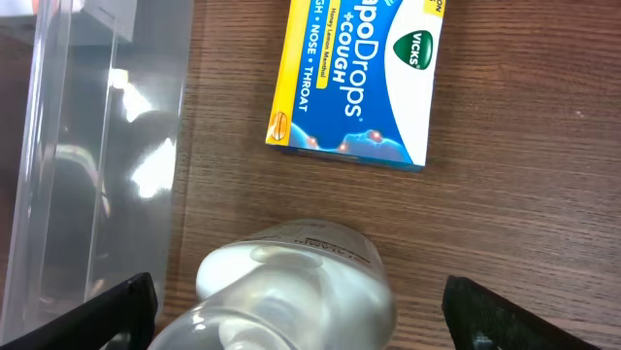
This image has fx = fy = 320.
Query: Tell me how to nudge the arm so it's aiming right at the lozenge box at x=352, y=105. Roughly is fine.
Result: 2 centimeters to the right, 4 centimeters up
Query: How far in front of the end effector tip, along its axis, is the lozenge box? Roughly is fine.
Result: 8 centimeters
